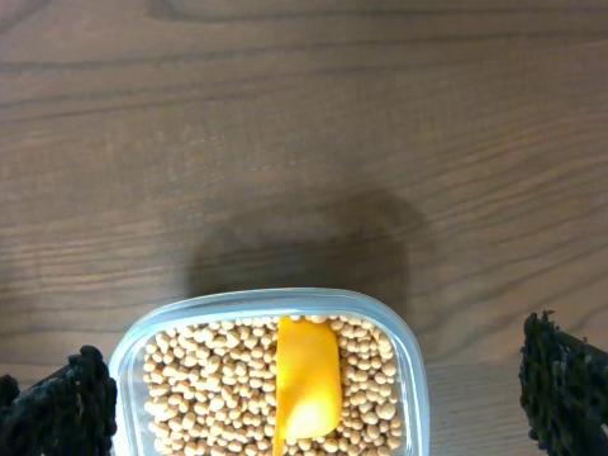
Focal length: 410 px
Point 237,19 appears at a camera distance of 26.4 cm.
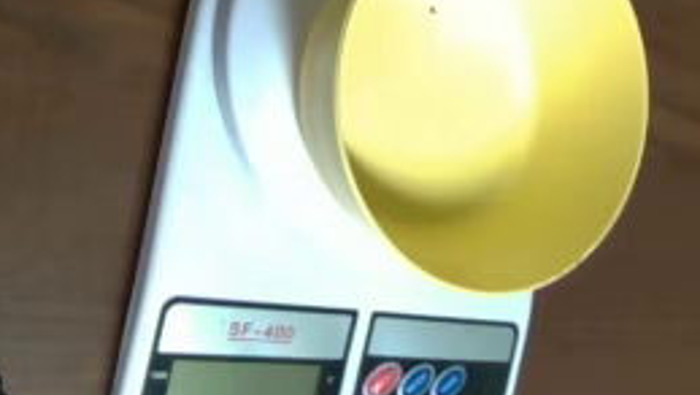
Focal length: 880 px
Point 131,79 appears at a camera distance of 28.2 cm.
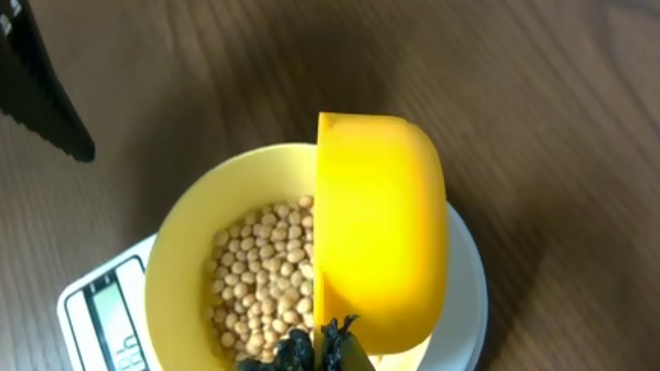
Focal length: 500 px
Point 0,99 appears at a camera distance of 15.8 cm.
